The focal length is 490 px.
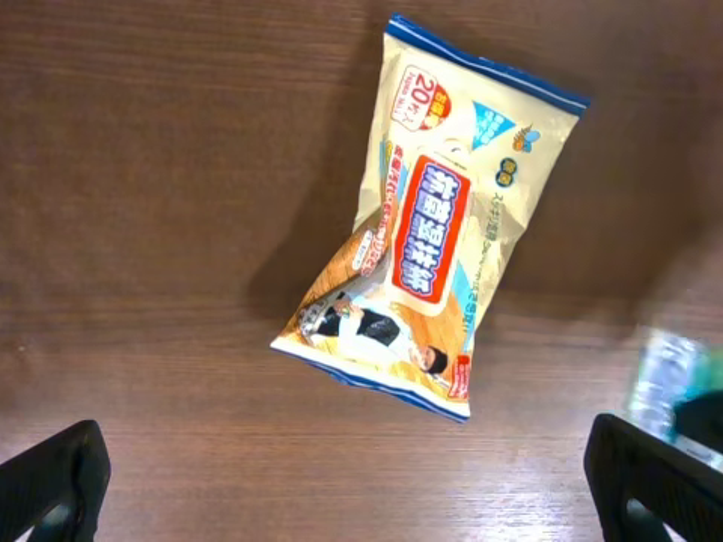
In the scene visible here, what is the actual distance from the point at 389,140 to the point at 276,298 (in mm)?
127

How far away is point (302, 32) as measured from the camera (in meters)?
0.314

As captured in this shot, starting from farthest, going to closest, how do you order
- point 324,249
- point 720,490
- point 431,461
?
point 431,461, point 324,249, point 720,490

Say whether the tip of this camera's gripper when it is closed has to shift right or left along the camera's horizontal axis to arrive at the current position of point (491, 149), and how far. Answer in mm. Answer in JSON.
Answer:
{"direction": "right", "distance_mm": 86}

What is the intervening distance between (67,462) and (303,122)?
0.271 metres

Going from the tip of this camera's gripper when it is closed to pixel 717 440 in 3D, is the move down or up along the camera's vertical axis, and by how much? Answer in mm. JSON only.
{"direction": "down", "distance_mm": 49}

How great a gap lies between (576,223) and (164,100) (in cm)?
28.8

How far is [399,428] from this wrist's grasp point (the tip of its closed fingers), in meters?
0.264

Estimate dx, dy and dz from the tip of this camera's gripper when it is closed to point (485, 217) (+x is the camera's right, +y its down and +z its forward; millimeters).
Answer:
(81, -68, 217)

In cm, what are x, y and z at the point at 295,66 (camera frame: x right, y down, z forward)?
(-4.3, -13.2, 31.5)

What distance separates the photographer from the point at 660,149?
0.346 metres

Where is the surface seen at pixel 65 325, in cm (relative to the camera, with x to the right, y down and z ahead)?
(-19.4, 3.6, 31.5)

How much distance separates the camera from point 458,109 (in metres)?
0.301

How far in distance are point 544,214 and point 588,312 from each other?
78 mm

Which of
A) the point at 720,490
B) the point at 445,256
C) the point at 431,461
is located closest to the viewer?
the point at 720,490

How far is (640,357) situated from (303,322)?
0.821 feet

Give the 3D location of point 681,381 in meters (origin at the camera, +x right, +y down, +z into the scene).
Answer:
(0.238, 0.082, 0.365)

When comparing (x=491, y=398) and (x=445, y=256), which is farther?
(x=491, y=398)

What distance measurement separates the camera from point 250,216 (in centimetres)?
32.1

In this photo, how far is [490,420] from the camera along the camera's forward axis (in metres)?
0.352

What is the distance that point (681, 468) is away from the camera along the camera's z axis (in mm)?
71

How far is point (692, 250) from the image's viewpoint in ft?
1.167

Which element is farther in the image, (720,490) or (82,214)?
(82,214)

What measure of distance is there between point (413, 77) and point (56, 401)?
12.25 inches

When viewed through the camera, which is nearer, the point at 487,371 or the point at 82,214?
the point at 82,214

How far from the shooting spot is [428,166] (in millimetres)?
300

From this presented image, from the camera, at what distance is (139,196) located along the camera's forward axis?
31.3 cm
